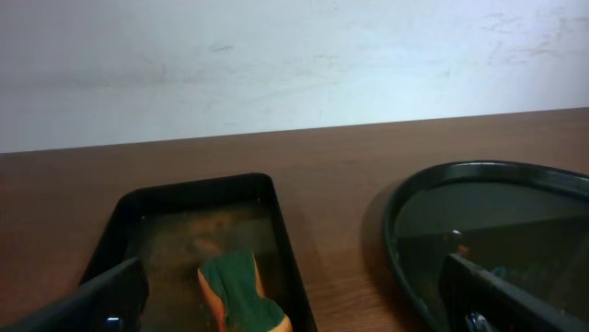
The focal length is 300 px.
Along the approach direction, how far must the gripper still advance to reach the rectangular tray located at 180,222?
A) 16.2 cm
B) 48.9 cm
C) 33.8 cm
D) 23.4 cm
D
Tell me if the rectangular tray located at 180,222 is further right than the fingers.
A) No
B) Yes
A
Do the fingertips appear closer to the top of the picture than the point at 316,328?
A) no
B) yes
B
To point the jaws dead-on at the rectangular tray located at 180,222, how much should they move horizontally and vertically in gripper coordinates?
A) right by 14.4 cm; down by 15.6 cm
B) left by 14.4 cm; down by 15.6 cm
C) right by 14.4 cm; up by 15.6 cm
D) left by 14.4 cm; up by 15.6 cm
B
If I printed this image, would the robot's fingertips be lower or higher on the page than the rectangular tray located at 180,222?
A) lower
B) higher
A
